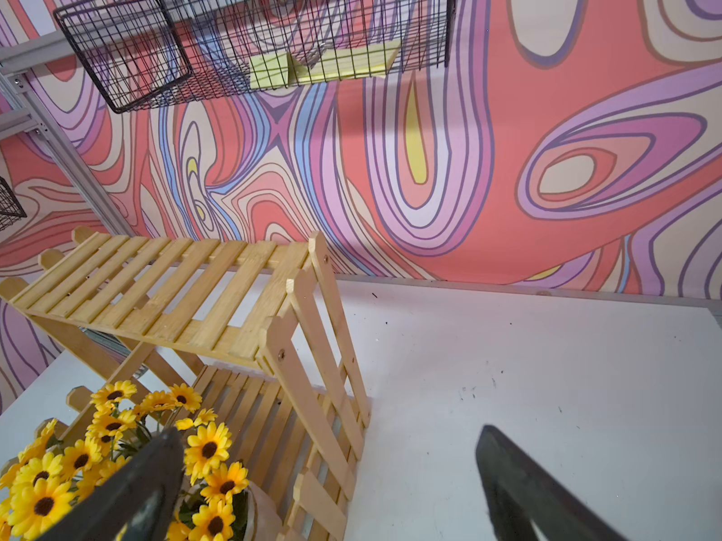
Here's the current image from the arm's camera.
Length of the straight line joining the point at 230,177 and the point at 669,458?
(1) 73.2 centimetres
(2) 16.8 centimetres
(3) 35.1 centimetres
(1) 73.2 centimetres
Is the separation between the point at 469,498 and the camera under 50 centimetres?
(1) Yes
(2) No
(1) Yes
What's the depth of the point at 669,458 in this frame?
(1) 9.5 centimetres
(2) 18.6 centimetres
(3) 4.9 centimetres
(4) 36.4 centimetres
(4) 36.4 centimetres
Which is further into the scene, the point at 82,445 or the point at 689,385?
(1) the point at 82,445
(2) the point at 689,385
(2) the point at 689,385
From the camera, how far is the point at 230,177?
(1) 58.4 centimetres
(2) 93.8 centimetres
(1) 58.4 centimetres
